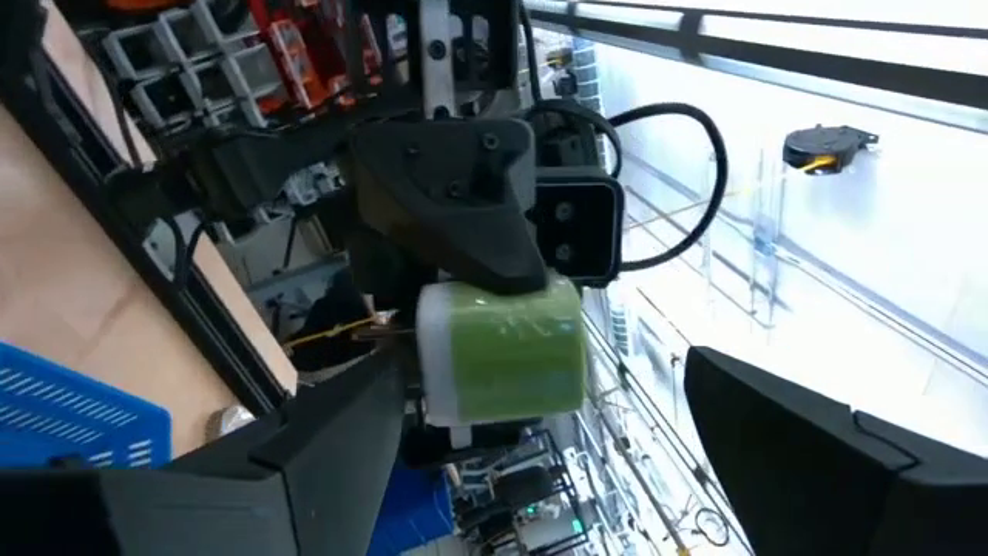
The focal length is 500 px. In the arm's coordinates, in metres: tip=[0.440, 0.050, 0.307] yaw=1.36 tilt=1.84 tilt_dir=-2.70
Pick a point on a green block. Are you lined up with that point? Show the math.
Green block: pixel (502, 343)
Going straight down, the gripper lands at: (446, 409)
Offset right in the image ~ -0.006 m, after correcting for the viewing angle (in raw pixels, the point is right of the landing spot)
Offset up in the image ~ -0.012 m, after correcting for the viewing angle (in raw pixels, the point is above the landing spot)
Image right, in the arm's axes = (cos(yaw), sin(yaw)) = (cos(1.36), sin(1.36)) = (0.209, 0.978)
Image up, in the arm's axes = (-sin(yaw), cos(yaw)) = (-0.978, 0.209)
Move = offset right * image right + offset up * image up = -0.006 * (0.209, 0.978) + (-0.012) * (-0.978, 0.209) = (0.010, -0.008) m
Goal = tip + move = (0.440, 0.050) + (0.010, -0.008) = (0.450, 0.042) m
Distance to move = sqrt(0.010**2 + (-0.008)**2) = 0.013 m
Lined up (within 0.02 m)? 0.013 < 0.02, so yes
